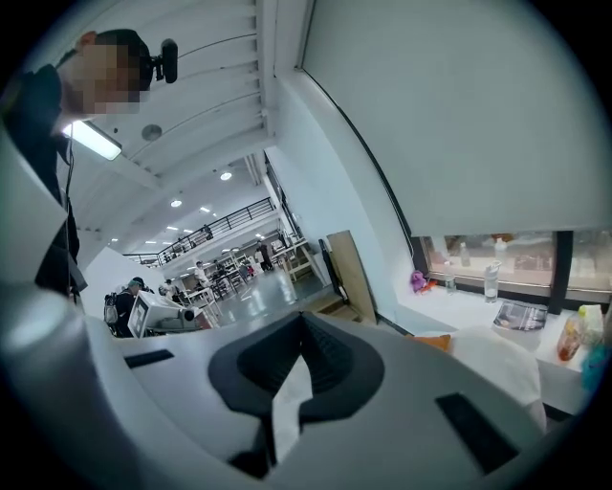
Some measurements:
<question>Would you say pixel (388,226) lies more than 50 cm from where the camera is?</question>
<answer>yep</answer>
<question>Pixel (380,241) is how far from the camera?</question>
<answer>91 cm</answer>
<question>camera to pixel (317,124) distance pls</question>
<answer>89 cm</answer>
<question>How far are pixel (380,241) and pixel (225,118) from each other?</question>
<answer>225 cm</answer>
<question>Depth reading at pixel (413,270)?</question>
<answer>95 cm</answer>
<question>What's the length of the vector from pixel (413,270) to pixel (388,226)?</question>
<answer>41 cm</answer>
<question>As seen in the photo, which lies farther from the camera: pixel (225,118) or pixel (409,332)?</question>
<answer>pixel (225,118)</answer>
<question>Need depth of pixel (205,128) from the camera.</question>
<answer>137 cm</answer>
